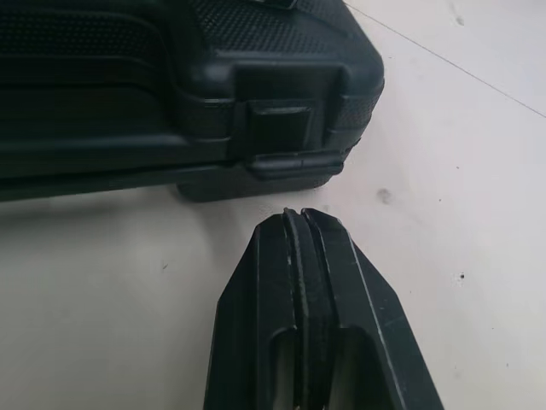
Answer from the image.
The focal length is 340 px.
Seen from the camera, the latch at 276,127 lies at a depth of 10 cm.
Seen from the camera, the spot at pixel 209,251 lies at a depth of 11 cm.
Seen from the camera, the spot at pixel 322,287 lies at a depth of 6 cm.
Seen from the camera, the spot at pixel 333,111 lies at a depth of 10 cm.
